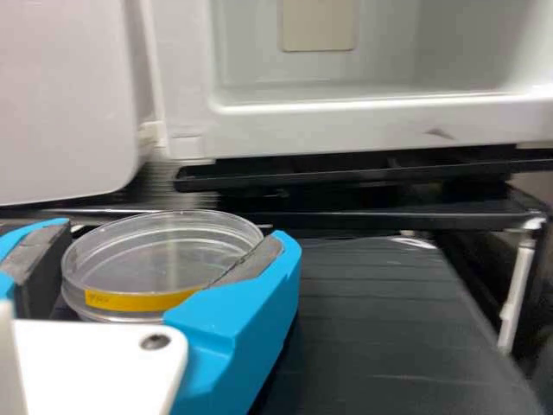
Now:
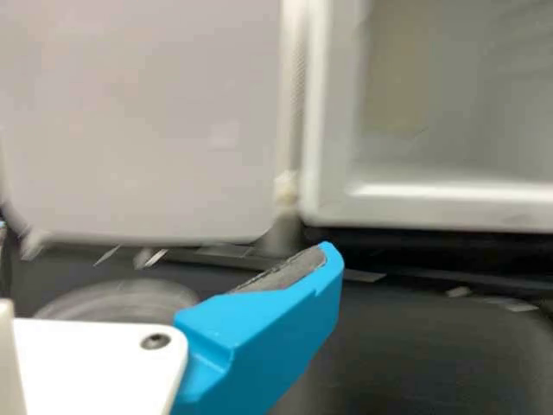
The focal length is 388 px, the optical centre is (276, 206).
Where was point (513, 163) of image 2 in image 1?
[445, 79]
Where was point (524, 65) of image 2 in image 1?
out of view
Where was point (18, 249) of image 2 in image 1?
out of view
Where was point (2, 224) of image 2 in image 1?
out of view
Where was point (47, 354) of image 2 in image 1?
on the gripper
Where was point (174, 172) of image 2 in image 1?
out of view
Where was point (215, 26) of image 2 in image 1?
out of view
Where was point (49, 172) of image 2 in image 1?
out of view
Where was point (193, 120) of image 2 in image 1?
out of view
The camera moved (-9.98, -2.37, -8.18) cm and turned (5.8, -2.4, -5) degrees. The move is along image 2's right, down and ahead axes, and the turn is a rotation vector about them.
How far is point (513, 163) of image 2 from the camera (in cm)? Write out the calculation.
In image 1: (445, 79)
Lens distortion: small
Without the rotation = (445, 79) rotated by (-5.8, 2.4, 5) degrees = (469, 135)
Parallax in x = 469 - 513 = -44 px
Pixels from centre = 469 - 276 = 193 px
Depth = (focal length * move right - pixels from centre * move ahead) / parallax = (388 * (-9.98) - 193 * (-8.18)) / (-44) = (-3872.24 - (-1578.74)) / (-44) = -2293.5 / (-44) = 52.1 cm
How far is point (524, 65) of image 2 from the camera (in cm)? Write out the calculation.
In image 1: out of view, so can't triangulate
Depth: about 50.6 cm
